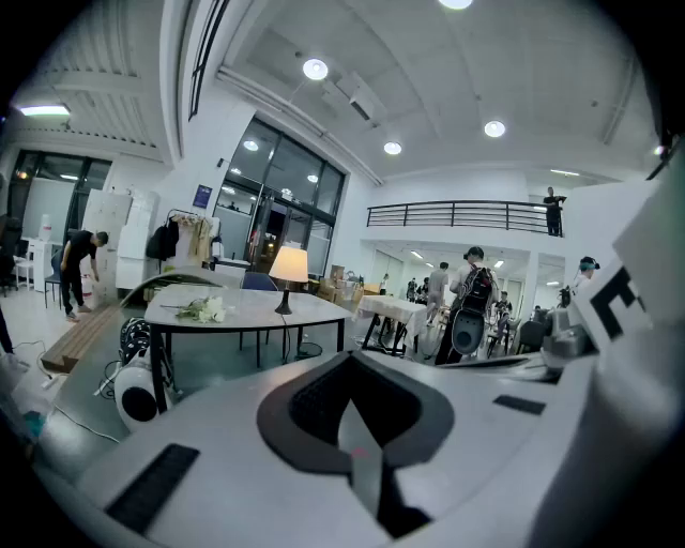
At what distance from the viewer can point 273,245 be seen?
13.055 ft

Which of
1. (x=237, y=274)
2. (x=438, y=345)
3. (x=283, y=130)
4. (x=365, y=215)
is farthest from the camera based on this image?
(x=365, y=215)

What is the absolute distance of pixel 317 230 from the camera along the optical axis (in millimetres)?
4917

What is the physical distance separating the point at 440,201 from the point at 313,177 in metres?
3.884

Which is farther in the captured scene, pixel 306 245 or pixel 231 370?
pixel 306 245

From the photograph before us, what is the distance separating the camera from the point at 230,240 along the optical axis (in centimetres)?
321.6

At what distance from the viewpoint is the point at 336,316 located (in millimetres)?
1014

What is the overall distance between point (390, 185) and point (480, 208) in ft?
10.368

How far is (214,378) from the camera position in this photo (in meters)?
0.923

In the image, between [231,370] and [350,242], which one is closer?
[231,370]

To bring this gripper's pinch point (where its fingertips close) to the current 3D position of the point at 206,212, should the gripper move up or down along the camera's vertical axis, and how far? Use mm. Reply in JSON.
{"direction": "up", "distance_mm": 1248}

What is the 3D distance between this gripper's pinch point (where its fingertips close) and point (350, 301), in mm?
5354

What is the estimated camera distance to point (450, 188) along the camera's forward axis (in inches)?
158.19

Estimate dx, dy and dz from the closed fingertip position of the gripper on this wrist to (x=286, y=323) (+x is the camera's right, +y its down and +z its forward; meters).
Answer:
(-0.285, 0.191, 0.610)

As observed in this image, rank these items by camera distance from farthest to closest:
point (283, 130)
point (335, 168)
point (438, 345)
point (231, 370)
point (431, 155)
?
1. point (335, 168)
2. point (431, 155)
3. point (283, 130)
4. point (438, 345)
5. point (231, 370)

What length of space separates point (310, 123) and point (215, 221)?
345.9 cm

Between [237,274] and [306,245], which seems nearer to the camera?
[237,274]

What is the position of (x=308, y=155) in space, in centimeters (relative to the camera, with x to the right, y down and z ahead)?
(-109.8, -352.9, 422.1)

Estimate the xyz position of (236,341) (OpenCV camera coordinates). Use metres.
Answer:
(-1.213, 0.779, 1.521)

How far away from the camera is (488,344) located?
241.1 cm

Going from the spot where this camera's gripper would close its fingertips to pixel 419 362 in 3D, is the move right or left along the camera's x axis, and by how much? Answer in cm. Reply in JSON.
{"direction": "right", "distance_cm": 99.0}

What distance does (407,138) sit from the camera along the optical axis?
3.509m

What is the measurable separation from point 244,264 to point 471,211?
5848mm

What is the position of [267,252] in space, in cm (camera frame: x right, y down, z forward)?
(-198.4, -51.2, 386.6)

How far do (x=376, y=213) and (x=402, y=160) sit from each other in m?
2.022

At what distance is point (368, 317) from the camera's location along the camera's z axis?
6.852 feet

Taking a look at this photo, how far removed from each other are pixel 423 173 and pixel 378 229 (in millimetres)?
2466
